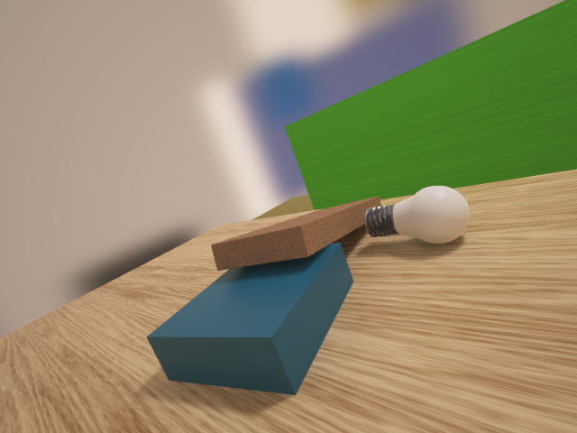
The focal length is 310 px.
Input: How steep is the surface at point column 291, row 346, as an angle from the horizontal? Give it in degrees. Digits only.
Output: 90
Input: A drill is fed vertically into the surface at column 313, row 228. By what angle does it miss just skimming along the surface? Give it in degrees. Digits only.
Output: 0
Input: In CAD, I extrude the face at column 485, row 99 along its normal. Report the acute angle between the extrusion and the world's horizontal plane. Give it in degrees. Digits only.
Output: 0
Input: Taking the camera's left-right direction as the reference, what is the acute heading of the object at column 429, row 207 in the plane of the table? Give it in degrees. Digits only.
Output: 39
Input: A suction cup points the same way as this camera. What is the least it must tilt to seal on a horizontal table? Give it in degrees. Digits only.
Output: 78
